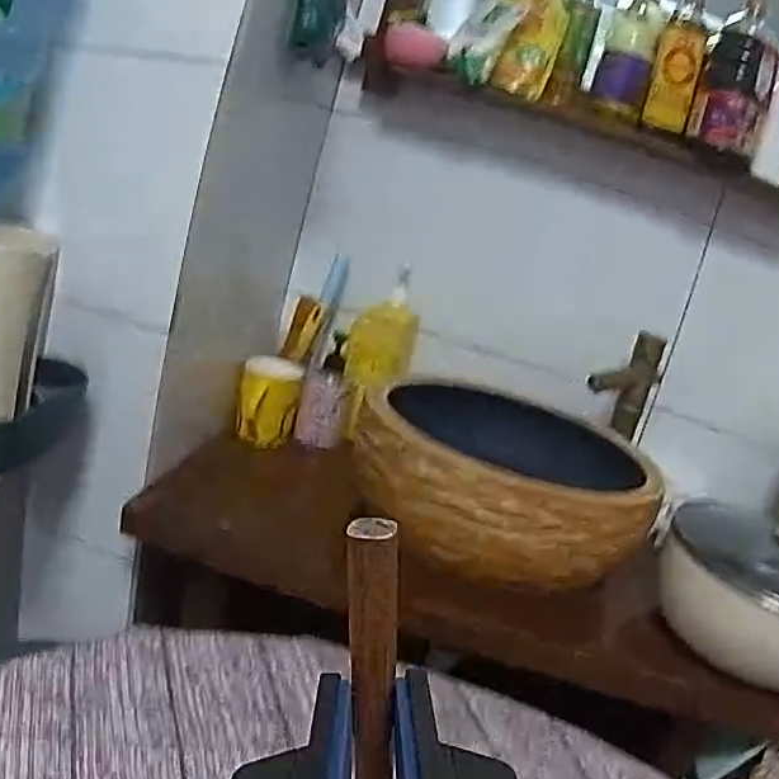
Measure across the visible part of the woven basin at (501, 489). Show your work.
Real size ≈ 34.2 cm
Edges: (355, 439), (644, 540)
Apparent size = sqrt((644 - 355)^2 + (540 - 439)^2) = 306 px
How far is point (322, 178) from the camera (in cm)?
109.6
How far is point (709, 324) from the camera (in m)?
1.06
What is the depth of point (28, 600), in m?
0.98
